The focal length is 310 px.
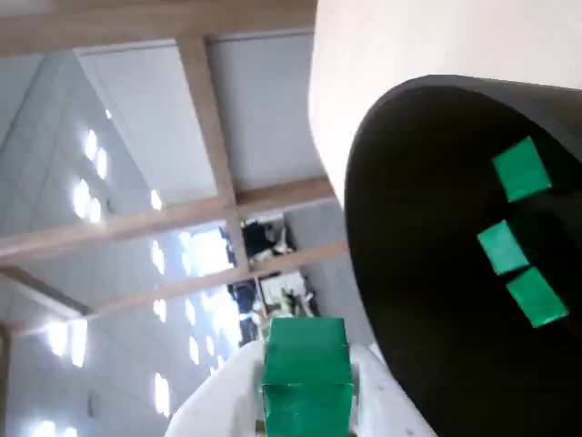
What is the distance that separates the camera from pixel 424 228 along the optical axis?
0.162m

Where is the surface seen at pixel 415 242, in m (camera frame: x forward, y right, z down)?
(0.163, 0.077, 0.002)

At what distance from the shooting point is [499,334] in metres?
0.155

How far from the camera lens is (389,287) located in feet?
0.542

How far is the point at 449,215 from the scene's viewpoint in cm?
16.0

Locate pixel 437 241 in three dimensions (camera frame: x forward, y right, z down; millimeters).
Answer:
(164, 89, 1)

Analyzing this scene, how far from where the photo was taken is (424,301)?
0.547 ft

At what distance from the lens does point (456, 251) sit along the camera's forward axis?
165 millimetres

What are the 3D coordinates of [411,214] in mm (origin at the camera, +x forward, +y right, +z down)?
(158, 73, -12)

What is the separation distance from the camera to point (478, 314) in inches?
6.36

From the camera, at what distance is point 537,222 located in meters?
0.142

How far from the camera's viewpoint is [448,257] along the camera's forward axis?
0.165 meters
